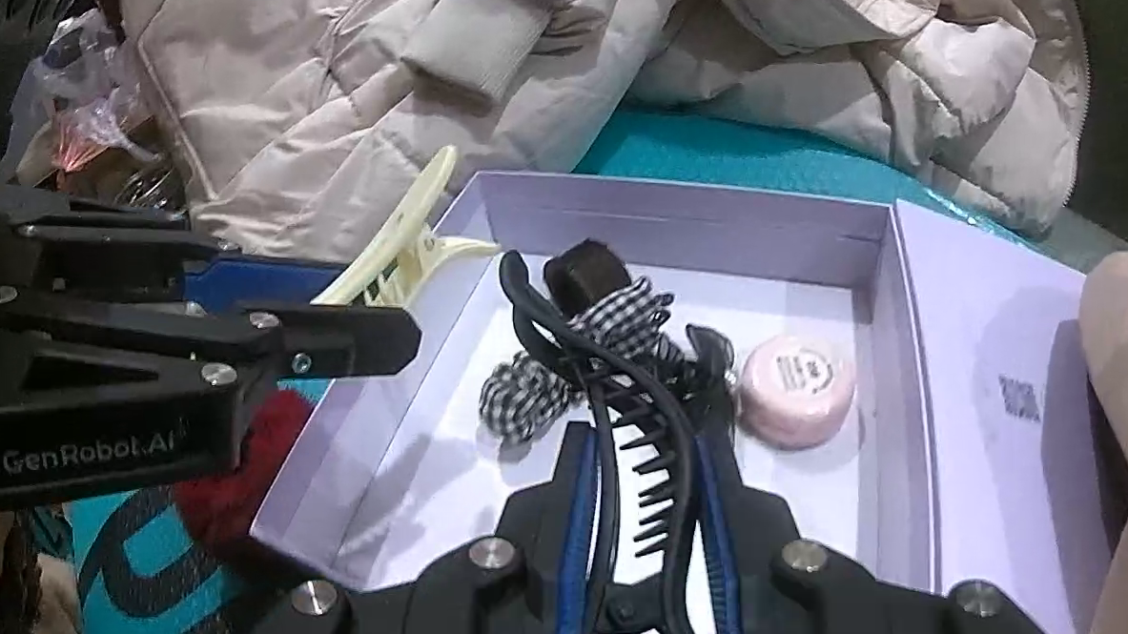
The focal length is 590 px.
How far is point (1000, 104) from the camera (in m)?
0.318
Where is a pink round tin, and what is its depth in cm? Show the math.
Position in the image: (800, 391)
Edge pixels: (736, 385), (853, 403)
Span in pixels = sqrt((853 - 736)**2 + (403 - 385)**2) = 118 px
Real span ~ 5.1 cm
Distance from the camera = focal length * real span / span in pixels = 590 * 5.1 / 118 = 25.5 cm
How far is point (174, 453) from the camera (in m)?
0.069
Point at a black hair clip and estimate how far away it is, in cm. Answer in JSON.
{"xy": [653, 436], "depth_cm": 12.2}
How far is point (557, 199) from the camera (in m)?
0.316
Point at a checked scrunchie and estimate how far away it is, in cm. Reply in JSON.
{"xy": [533, 391], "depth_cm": 23.7}
